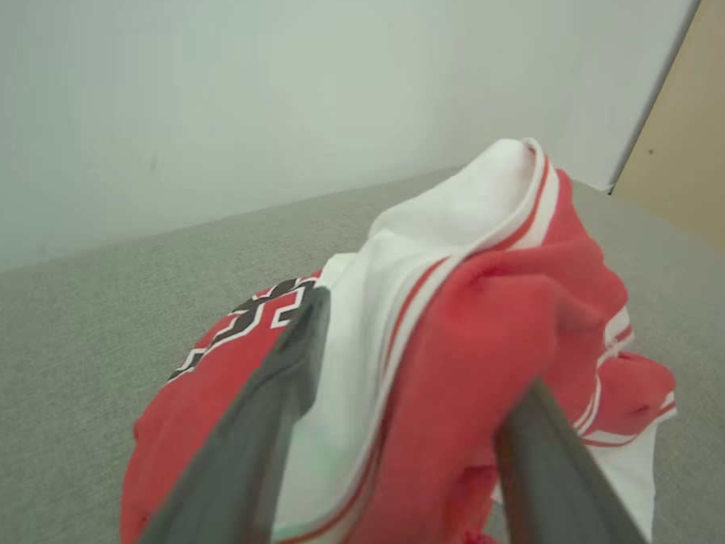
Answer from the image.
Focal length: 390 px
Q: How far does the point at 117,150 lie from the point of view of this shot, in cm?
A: 40.5 centimeters
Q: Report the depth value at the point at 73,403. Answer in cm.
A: 18.2 centimeters
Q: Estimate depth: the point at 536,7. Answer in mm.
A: 636 millimeters
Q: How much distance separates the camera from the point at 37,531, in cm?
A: 13.9 centimeters
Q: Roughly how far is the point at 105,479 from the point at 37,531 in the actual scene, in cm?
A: 2.6 centimeters
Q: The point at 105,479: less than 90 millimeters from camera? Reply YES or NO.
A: NO
